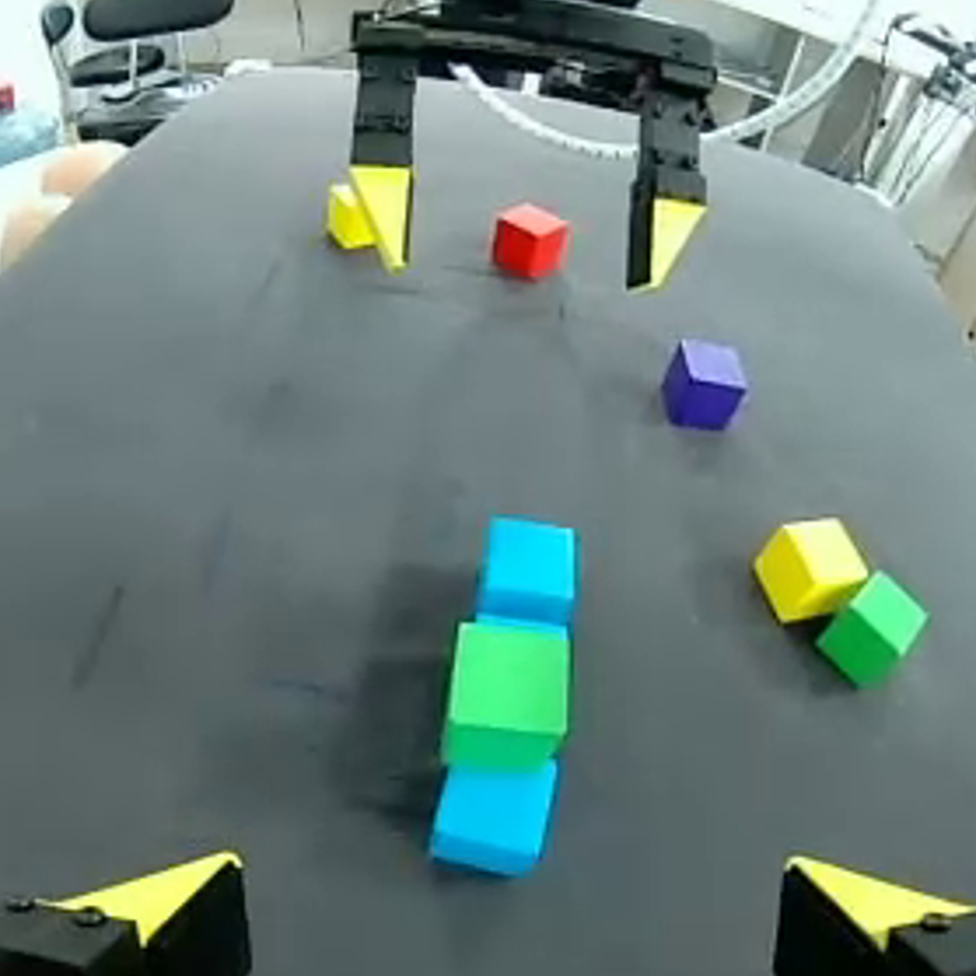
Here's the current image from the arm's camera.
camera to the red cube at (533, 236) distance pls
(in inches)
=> Roughly 15 in.
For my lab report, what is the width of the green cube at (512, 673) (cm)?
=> Probably around 3 cm.
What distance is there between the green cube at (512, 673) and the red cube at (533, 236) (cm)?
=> I get 29 cm.
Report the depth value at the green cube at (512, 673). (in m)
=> It's roughly 0.19 m from the lens.
